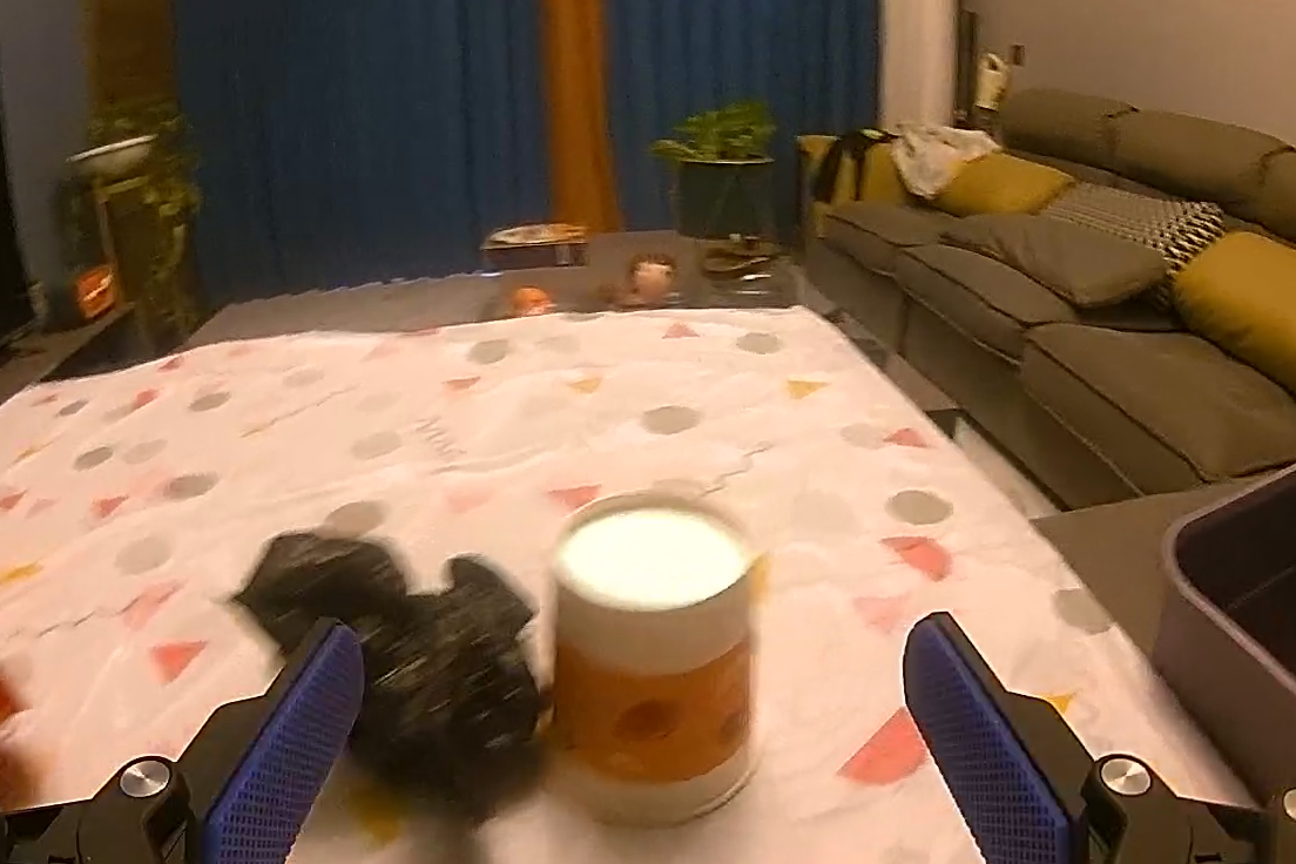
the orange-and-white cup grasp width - 5.4 centimeters.
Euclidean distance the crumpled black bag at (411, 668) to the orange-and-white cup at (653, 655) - 6.7 centimeters.
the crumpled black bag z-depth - 18.5 centimeters.
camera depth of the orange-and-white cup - 17.3 centimeters.
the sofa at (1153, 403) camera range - 105.7 centimeters.
